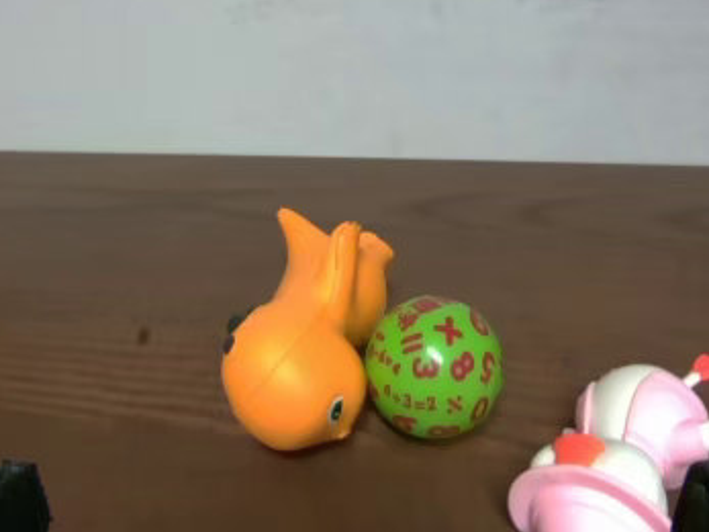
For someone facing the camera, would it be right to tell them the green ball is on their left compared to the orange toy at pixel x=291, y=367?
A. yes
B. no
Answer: A.
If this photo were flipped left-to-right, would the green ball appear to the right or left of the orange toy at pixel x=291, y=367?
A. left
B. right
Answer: A.
